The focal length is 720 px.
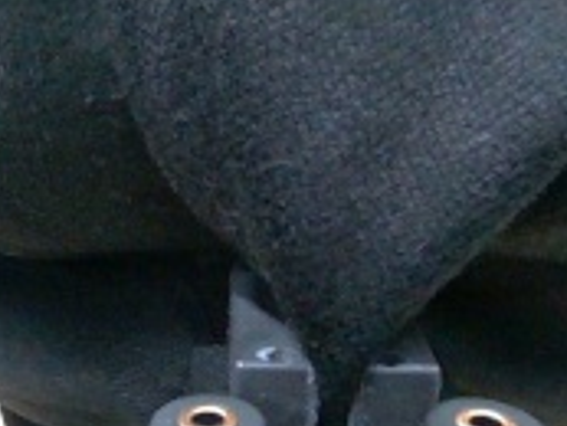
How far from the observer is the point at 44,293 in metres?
0.126

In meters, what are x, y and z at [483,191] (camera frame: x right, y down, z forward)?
(0.024, -0.002, 0.087)

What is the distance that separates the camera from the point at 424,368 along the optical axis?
0.076 m

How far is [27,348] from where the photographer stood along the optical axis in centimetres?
12.5

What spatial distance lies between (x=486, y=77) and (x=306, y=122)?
0.022m

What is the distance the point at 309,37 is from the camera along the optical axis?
8.8 centimetres

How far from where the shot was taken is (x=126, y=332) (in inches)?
4.88

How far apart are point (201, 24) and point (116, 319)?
0.196ft

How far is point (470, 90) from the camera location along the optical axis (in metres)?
0.088

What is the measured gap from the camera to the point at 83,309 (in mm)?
126

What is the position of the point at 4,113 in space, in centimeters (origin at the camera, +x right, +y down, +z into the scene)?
(-4.0, -1.4, 10.1)

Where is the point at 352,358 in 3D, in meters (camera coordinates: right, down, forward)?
(0.007, 0.016, 0.077)

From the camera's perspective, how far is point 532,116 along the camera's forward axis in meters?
0.086

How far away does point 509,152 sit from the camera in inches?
3.39
